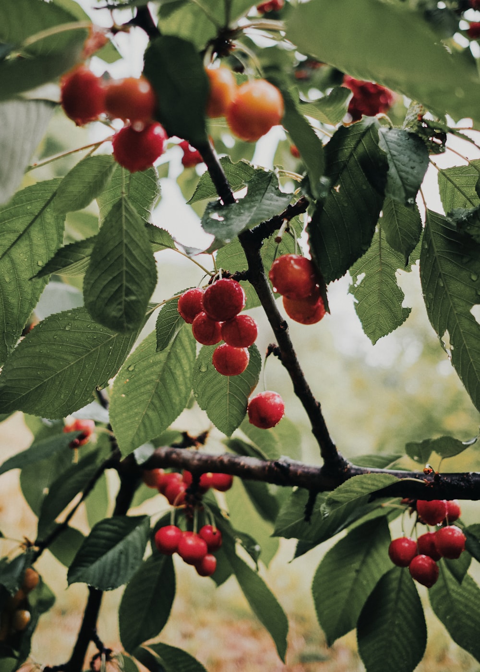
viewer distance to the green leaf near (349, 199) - 28.2 cm.
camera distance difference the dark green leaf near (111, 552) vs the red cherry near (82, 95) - 23.3 cm.
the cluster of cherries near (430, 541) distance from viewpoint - 41.1 cm.
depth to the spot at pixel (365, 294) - 36.3 cm.
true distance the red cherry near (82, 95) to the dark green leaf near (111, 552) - 33.4 cm.
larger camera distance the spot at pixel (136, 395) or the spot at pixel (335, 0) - The spot at pixel (136, 395).
